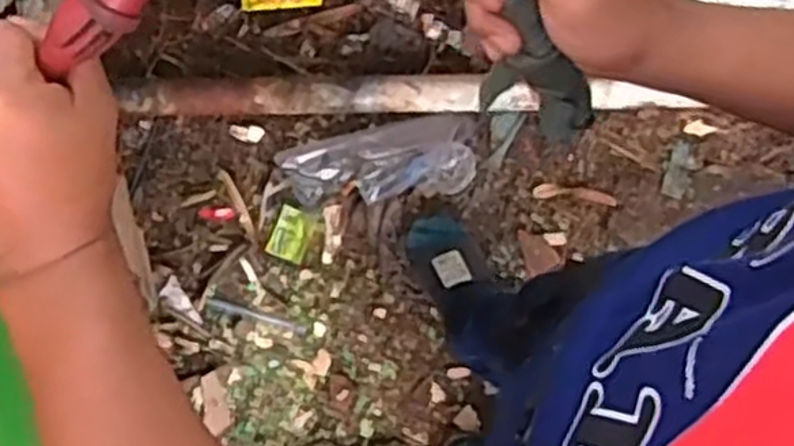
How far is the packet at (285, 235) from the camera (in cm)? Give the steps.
Edges: (301, 210), (281, 262)
Physical size ≈ 8.7 cm
Size in pixels = √((301 - 281)² + (262 - 210)²) = 56 px
Focal length ≈ 940 px
Depth = focal length · physical size / size in pixels = 940 · 8.7 / 56 = 146.0 cm
